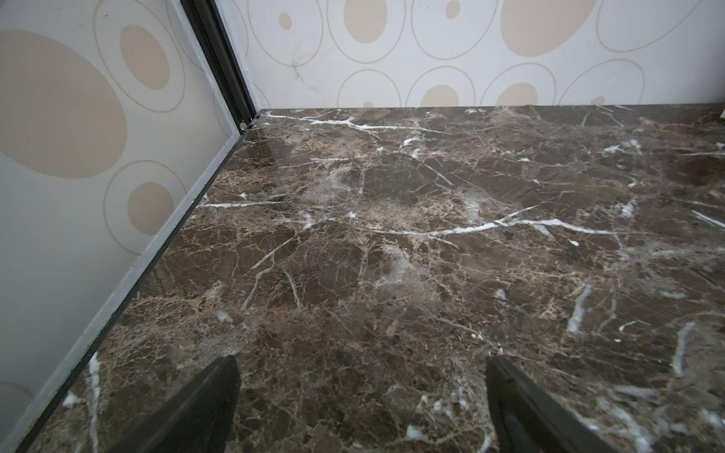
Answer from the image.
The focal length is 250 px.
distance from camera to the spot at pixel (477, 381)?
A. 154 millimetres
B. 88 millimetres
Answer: A.
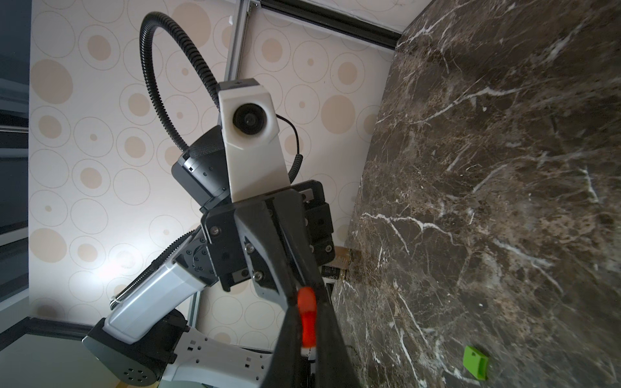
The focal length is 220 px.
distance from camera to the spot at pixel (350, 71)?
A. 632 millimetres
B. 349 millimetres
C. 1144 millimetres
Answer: A.
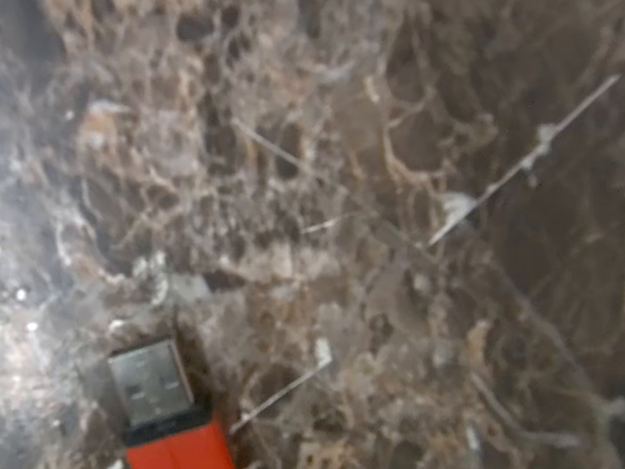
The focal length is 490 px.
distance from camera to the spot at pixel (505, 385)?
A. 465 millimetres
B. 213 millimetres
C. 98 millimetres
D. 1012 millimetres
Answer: C.
